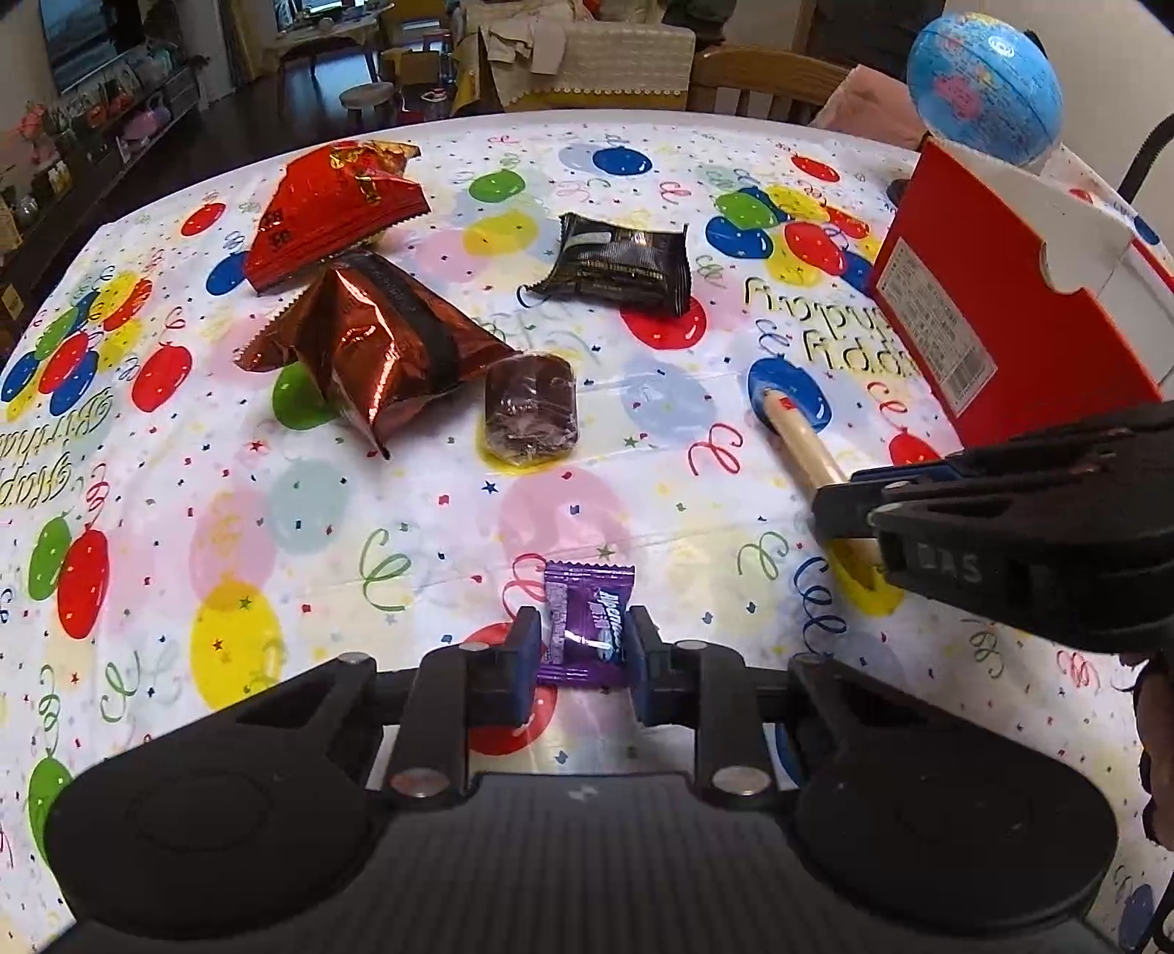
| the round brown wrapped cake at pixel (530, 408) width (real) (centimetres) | 3.3 |
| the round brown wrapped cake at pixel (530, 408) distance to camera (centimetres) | 18.8 |
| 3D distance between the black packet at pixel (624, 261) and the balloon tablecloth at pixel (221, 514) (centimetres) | 20.6 |
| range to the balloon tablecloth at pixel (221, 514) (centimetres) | 18.2 |
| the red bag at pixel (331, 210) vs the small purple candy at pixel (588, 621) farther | red bag |
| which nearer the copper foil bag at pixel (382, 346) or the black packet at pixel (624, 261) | copper foil bag |
